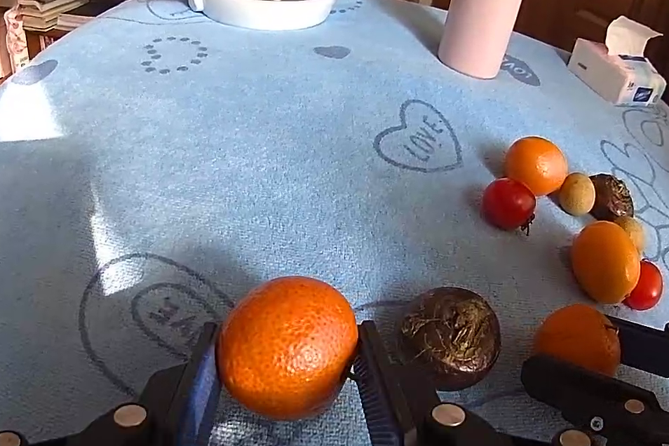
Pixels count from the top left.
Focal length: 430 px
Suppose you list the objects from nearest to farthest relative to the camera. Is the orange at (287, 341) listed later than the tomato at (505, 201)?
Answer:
No
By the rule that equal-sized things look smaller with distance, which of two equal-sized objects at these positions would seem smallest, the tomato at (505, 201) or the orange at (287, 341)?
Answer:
The tomato
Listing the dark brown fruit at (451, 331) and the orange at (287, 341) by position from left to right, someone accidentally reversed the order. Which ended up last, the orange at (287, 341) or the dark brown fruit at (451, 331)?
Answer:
The orange
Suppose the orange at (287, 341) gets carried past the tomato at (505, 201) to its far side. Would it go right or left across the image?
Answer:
Right
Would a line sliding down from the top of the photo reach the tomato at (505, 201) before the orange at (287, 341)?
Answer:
Yes
